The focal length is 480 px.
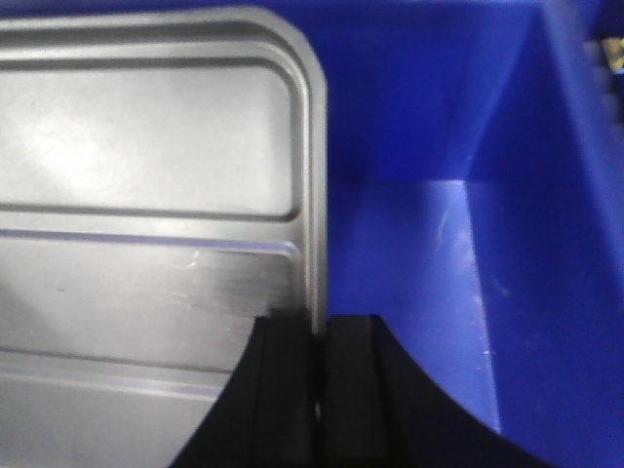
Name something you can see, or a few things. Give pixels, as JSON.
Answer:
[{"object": "blue box", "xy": [507, 195]}]

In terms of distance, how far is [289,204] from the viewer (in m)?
0.121

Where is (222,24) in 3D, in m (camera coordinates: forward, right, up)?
(0.105, -0.019, 0.042)

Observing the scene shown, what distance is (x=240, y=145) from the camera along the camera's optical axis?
119 mm

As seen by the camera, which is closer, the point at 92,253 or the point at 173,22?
the point at 173,22

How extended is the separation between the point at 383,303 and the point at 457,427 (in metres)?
0.308

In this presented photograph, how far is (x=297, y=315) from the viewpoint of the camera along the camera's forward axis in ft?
0.374

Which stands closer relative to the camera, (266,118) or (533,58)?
(266,118)

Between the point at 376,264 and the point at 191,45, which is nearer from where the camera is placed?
the point at 191,45

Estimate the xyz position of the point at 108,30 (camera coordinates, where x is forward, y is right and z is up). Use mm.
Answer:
(111, -46, 43)

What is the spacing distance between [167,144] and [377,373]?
76 millimetres

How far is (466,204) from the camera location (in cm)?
40.4

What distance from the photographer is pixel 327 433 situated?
0.078 metres

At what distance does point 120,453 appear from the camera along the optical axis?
170 millimetres

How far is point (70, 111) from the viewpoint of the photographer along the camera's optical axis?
4.90 inches

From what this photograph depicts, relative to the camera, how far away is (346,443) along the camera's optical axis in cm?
7.5

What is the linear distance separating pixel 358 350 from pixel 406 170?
327 millimetres
